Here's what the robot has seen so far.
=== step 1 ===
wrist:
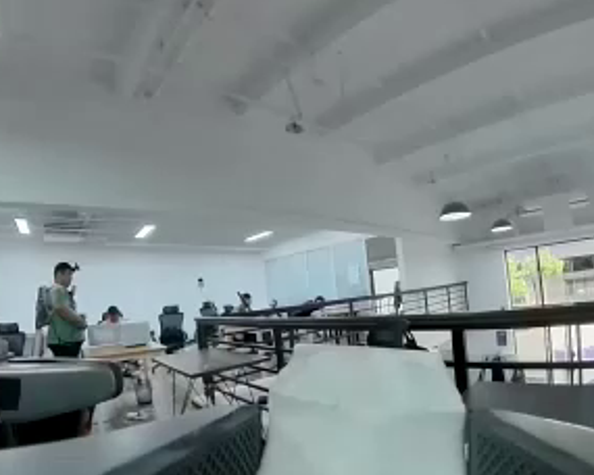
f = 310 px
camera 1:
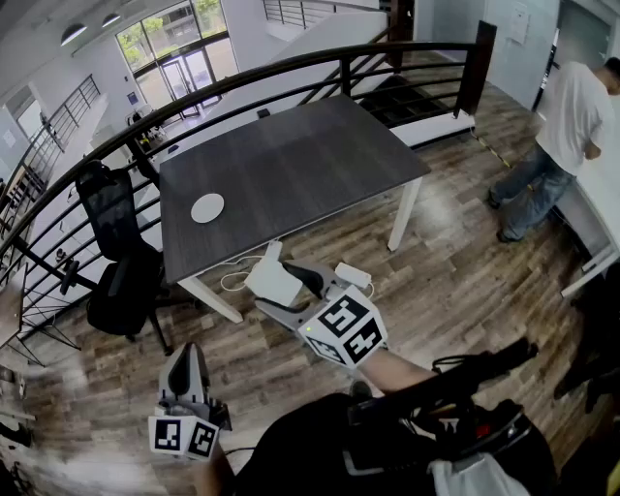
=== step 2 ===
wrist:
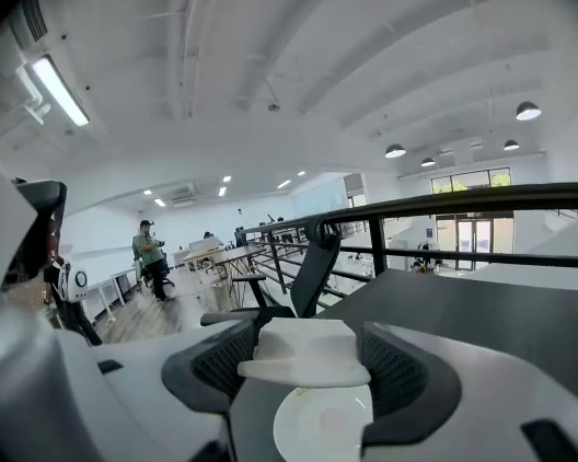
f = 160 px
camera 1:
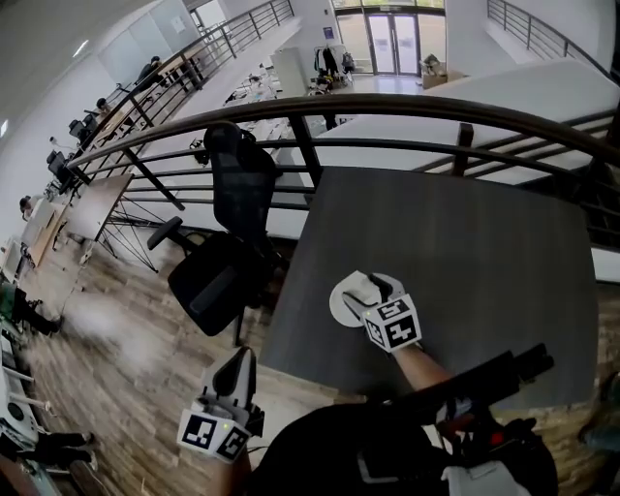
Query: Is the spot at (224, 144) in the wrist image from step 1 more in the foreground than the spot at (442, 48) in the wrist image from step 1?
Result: No
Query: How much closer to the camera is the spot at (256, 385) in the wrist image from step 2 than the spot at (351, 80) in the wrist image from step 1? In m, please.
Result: 3.74 m
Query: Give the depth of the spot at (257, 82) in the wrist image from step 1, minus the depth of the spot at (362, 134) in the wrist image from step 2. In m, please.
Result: -1.04 m
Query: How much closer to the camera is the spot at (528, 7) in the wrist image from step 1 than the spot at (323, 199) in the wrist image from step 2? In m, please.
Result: 3.63 m
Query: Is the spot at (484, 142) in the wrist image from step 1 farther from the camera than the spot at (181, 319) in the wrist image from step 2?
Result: Yes
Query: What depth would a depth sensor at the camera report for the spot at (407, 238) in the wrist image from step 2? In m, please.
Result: 6.71 m
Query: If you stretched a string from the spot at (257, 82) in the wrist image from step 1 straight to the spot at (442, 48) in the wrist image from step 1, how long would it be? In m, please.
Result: 2.27 m
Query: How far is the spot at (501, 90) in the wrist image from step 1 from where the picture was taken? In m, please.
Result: 3.72 m
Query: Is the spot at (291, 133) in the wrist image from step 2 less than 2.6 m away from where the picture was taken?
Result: No
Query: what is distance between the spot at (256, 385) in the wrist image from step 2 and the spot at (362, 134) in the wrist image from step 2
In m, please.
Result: 6.34 m
